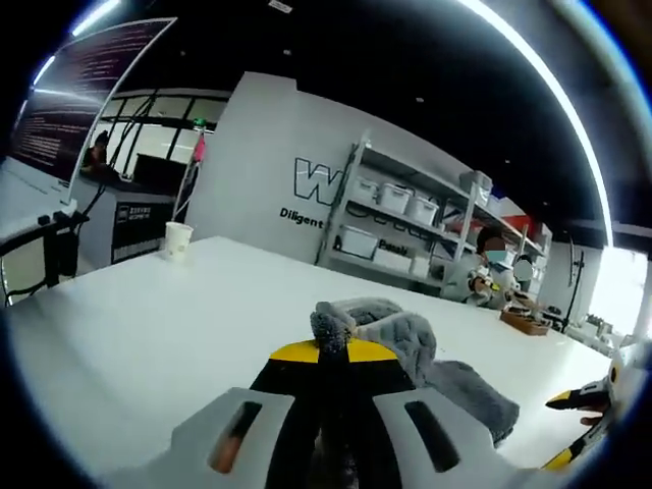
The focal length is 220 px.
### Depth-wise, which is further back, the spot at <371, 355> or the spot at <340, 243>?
Probably the spot at <340, 243>.

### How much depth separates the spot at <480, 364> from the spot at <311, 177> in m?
2.17 m.

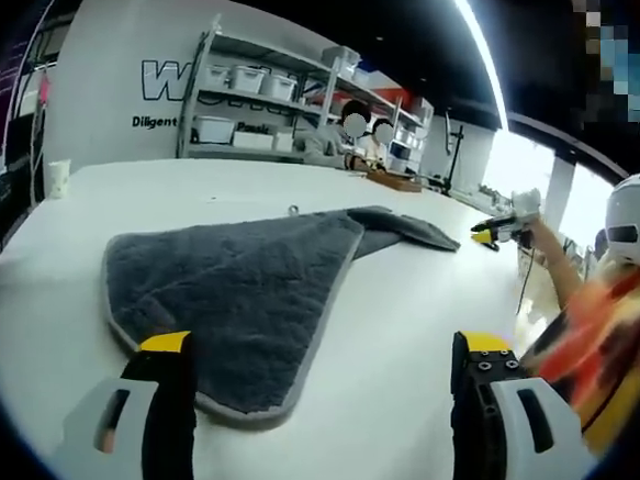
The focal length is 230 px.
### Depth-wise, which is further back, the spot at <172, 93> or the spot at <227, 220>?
Probably the spot at <172, 93>.

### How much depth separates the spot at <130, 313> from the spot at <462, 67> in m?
2.36 m.

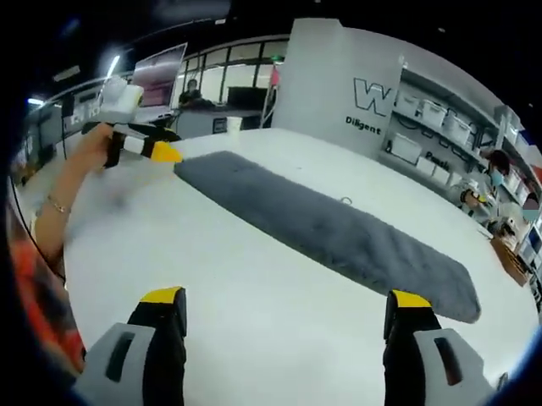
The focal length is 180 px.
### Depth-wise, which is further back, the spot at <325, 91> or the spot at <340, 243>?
Probably the spot at <325, 91>.

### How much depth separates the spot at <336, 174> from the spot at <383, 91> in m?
1.24 m.

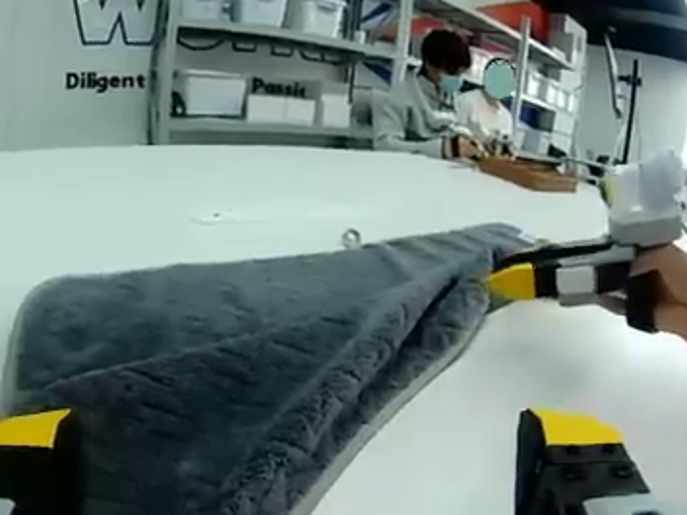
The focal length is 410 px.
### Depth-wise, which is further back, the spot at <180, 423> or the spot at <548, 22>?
Probably the spot at <548, 22>.

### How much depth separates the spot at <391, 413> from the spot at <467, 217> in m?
0.48 m.

